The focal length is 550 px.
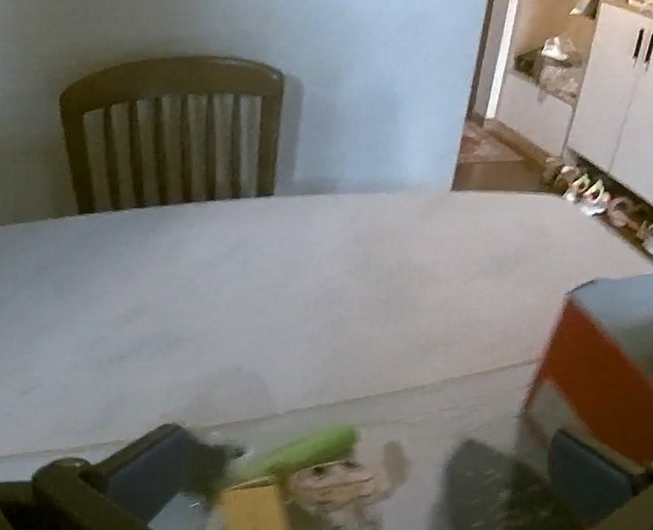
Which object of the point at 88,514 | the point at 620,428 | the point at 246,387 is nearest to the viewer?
the point at 88,514

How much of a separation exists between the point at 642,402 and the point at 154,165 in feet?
3.304

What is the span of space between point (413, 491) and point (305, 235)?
0.283 meters

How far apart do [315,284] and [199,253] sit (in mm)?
111

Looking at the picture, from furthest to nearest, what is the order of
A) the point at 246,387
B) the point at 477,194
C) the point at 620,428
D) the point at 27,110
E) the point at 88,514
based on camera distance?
1. the point at 27,110
2. the point at 477,194
3. the point at 246,387
4. the point at 620,428
5. the point at 88,514

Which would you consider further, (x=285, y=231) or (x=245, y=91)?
(x=245, y=91)

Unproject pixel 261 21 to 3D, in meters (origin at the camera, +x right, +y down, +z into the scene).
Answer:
(-0.141, -0.504, 1.065)

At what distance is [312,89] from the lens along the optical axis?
119.1cm

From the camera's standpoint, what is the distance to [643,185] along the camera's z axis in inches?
80.35

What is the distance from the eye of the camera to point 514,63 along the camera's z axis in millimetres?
2769

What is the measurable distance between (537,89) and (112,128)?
2.284 metres

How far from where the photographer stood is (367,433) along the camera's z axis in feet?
1.107

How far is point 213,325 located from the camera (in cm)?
41.1

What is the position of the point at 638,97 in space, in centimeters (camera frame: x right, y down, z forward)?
(128.7, -73.5, 198.4)

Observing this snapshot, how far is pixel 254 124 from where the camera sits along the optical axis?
42.37 inches

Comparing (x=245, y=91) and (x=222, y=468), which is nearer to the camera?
(x=222, y=468)

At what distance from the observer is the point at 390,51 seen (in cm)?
118.9

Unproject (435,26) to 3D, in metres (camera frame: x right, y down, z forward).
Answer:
(0.241, -0.556, 1.179)

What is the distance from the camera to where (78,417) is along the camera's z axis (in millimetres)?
327

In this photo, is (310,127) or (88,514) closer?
(88,514)

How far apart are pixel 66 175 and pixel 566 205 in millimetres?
982

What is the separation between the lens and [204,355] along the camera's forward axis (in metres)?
0.384

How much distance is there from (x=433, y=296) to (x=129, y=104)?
2.539 ft
